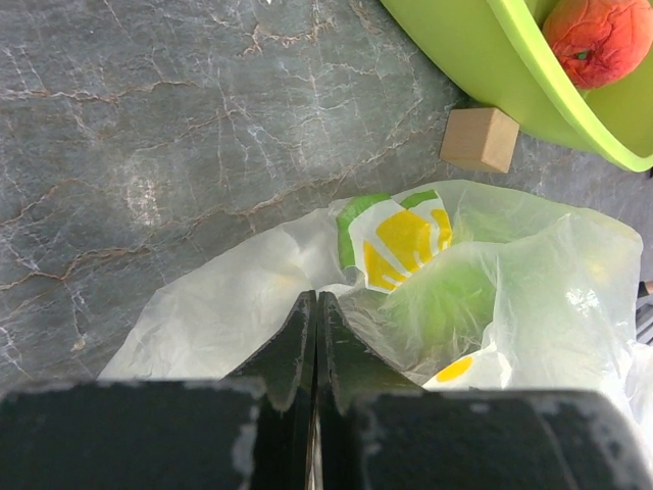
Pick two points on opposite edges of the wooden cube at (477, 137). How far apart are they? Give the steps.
Actual span ≈ 4.1 cm
Opposite edges: (445, 130), (514, 146)
Span in pixels = √((514 − 445)² + (146 − 130)²) = 71 px
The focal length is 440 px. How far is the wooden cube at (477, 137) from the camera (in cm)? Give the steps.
Distance from the camera = focal length × actual span / span in pixels = 440 × 4.1 / 71 = 25.4 cm
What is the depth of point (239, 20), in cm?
17.2
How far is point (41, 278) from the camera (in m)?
0.15
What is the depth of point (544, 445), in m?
0.03
